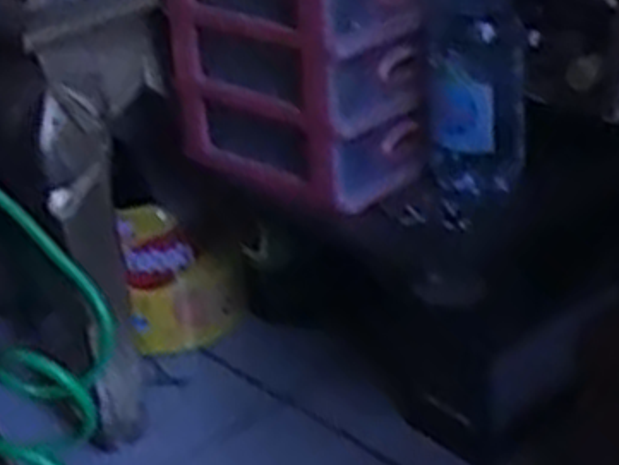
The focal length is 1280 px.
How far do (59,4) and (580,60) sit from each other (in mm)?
367

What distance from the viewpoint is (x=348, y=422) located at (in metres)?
1.076

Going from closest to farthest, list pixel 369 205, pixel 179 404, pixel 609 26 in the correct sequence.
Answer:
pixel 609 26, pixel 369 205, pixel 179 404

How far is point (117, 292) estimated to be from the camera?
1050 millimetres

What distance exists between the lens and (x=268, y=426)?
107.5cm

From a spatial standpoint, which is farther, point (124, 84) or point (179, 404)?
point (179, 404)

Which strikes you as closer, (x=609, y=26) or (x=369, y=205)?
(x=609, y=26)

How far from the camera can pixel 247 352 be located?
1.137 meters

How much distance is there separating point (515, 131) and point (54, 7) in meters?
0.336

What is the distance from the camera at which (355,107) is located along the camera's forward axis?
863 millimetres

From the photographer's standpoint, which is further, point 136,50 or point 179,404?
point 179,404

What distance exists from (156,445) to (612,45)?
510 mm

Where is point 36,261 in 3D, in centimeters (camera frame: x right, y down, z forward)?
(-24.3, 2.5, 116.0)

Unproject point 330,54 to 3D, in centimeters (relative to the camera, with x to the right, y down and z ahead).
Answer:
(1.3, -11.7, 83.5)

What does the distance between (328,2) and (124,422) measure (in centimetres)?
43.4

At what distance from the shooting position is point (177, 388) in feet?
3.823

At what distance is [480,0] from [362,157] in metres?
0.134

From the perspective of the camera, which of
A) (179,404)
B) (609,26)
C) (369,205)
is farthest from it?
(179,404)

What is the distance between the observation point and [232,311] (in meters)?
1.185

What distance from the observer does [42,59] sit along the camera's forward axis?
0.886 meters

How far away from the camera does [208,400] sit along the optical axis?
113.0 cm

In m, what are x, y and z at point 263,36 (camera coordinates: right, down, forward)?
(-0.035, -0.146, 0.954)

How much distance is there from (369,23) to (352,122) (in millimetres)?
69
